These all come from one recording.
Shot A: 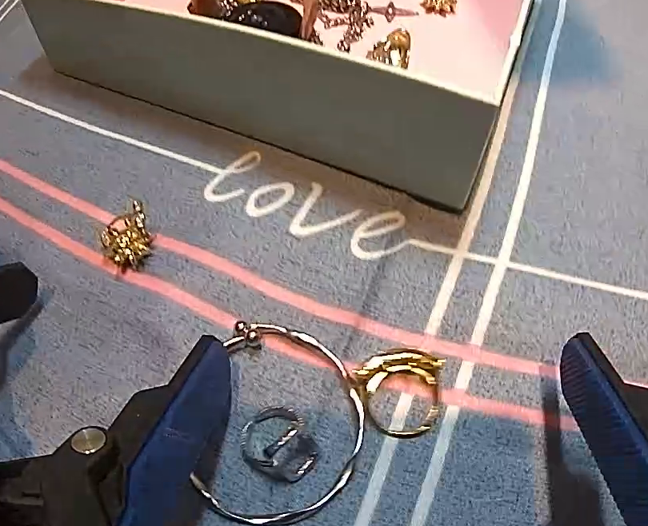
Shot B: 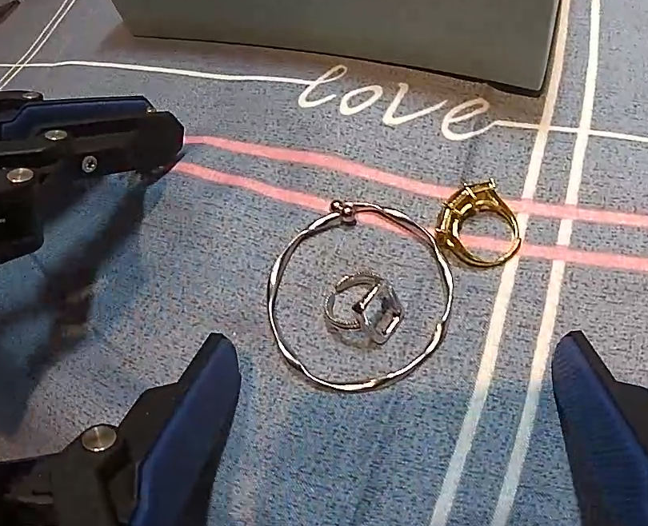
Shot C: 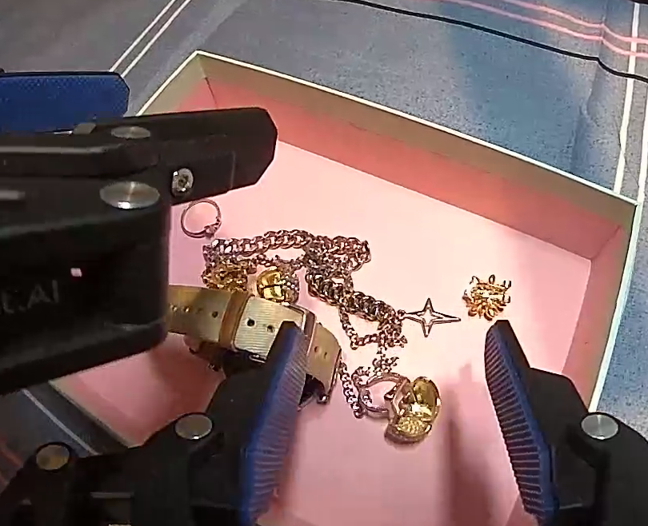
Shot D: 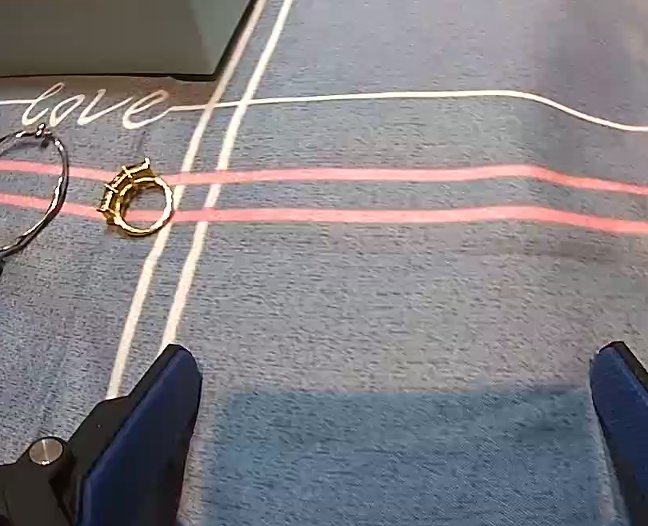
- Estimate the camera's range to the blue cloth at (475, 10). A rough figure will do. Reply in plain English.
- It's roughly 17 centimeters from the lens.
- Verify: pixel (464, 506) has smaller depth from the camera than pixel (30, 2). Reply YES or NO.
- YES.
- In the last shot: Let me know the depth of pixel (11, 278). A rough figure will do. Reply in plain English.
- 14 centimeters, roughly.
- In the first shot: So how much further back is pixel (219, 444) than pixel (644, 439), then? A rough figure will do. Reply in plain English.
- Estimated 6 centimeters.
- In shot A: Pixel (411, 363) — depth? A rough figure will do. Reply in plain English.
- About 13 centimeters from the camera.
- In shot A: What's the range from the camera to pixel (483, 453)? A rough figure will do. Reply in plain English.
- About 12 centimeters from the camera.
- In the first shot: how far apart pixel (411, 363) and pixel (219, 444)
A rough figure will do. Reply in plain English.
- roughly 6 centimeters
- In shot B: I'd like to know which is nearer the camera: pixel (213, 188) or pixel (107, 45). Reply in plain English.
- Should be pixel (213, 188).
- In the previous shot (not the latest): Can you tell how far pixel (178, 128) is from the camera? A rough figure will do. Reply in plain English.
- Its depth is about 9 centimeters.
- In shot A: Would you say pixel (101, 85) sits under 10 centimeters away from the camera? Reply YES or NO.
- NO.
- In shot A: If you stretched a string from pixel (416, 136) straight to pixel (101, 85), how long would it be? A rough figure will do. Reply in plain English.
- It comes to 14 centimeters.
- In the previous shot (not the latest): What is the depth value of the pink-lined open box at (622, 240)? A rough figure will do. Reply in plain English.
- Approximately 15 centimeters.
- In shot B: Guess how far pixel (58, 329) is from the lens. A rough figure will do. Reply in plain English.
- 15 centimeters or so.
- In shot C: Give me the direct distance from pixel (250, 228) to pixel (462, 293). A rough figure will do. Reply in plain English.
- It's about 10 centimeters.
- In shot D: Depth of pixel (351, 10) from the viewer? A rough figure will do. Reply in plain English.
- 18 centimeters from the camera.
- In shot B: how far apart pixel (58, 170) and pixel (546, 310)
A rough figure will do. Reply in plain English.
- About 13 centimeters, straight-line.
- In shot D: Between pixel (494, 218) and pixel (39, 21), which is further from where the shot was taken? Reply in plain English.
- The more distant is pixel (39, 21).
